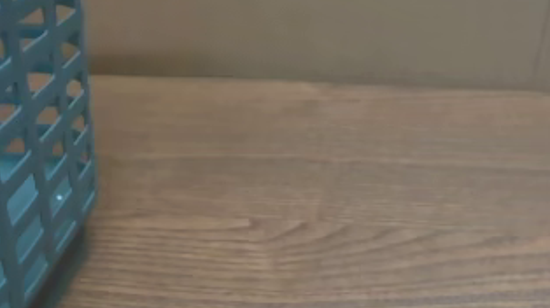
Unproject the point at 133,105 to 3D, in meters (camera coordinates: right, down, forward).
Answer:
(-0.141, -0.048, 0.583)

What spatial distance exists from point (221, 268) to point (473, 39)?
1.218 feet

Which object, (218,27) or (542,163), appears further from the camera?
(218,27)

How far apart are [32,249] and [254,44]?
38.6 cm

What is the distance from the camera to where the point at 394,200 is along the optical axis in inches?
16.70

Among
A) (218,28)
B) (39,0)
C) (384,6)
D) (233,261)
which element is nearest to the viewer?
(39,0)

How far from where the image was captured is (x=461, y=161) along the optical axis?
469 millimetres

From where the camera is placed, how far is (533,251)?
36.9cm

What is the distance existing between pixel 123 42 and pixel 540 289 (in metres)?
0.49

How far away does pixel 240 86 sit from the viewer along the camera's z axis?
2.024ft

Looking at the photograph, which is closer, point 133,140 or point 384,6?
point 133,140

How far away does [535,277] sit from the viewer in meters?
0.35

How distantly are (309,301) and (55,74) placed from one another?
0.615 feet

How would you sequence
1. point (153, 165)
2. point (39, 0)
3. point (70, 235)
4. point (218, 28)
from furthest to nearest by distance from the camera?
point (218, 28) > point (153, 165) > point (70, 235) > point (39, 0)

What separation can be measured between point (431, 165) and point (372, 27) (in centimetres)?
18.8

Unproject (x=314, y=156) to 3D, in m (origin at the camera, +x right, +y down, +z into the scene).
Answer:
(0.034, 0.002, 0.485)

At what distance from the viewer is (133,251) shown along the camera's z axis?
0.38m

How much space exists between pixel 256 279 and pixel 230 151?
0.538ft

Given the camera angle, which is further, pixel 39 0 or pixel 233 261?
pixel 233 261

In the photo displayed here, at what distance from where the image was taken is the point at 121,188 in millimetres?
449

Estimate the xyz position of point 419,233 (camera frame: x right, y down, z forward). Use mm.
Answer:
(100, 55, 389)

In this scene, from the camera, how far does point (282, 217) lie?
0.41m

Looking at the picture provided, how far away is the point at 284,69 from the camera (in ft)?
2.05
